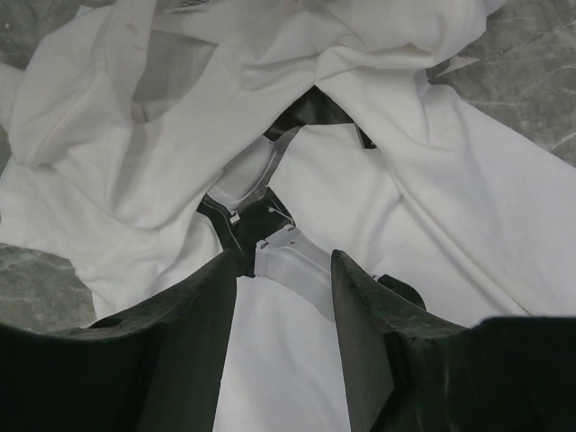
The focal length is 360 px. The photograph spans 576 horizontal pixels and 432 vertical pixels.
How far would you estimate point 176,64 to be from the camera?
254 mm

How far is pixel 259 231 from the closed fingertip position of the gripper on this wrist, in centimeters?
10.7

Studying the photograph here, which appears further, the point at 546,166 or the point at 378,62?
the point at 546,166

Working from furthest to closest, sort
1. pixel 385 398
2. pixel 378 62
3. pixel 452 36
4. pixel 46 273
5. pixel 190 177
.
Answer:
pixel 46 273 → pixel 190 177 → pixel 378 62 → pixel 452 36 → pixel 385 398

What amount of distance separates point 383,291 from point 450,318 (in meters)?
0.19

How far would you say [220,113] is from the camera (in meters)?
0.24

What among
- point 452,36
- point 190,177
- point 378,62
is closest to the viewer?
point 452,36

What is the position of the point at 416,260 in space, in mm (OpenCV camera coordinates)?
(89, 34, 259)

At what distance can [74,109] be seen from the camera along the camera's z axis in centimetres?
21.4

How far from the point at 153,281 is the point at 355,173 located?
16.8 cm

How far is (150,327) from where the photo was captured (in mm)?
71

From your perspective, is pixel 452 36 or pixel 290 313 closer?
pixel 452 36

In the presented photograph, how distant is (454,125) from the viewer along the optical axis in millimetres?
252

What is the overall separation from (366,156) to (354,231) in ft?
0.18

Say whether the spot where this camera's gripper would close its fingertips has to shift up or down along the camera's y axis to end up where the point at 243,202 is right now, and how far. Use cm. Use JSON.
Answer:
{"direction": "up", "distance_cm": 2.6}

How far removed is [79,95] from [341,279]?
19.9 cm

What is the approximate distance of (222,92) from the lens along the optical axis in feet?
0.79

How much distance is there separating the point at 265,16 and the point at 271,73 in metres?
0.04

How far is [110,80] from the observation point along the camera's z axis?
0.22 m

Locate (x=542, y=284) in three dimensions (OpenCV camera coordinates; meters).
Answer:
(0.181, 0.052, 0.256)

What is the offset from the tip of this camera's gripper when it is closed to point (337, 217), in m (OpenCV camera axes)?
(0.036, -0.016, 0.110)

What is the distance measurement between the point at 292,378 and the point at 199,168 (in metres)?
0.17

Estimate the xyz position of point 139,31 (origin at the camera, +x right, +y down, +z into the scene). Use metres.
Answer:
(-0.097, -0.113, 0.218)

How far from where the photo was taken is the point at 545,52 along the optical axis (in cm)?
24.8

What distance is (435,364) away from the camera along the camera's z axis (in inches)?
1.81

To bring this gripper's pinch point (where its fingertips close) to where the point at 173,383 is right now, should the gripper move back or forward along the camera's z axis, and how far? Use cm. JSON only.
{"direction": "back", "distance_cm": 7.4}
